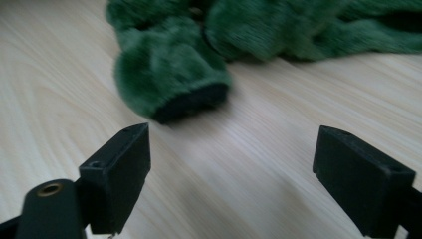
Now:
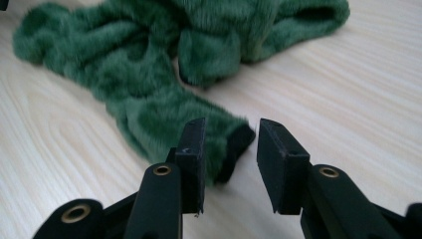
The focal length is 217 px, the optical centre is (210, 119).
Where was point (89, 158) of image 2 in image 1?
hidden
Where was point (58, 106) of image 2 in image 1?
[67, 103]
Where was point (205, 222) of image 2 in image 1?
out of view
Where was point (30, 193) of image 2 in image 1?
hidden
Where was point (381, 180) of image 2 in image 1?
out of view
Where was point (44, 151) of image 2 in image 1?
[49, 158]
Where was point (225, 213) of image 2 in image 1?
out of view
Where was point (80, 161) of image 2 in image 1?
hidden
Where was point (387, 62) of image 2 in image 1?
out of view
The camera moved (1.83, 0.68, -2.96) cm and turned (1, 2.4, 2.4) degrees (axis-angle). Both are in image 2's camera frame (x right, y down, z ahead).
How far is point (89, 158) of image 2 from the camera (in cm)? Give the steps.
Same point in image 1: hidden, so can't triangulate
Estimated depth ≈ 15.3 cm
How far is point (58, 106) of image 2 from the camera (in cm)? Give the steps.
Same point in image 1: (67, 103)
Lens distortion: small
Corrected for the turn = (67, 103) rotated by (-1, -2.4, -2.4) degrees = (53, 113)
Shift in y = 113 - 106 = 7 px, too small to triangulate
Estimated depth ≈ 18.0 cm
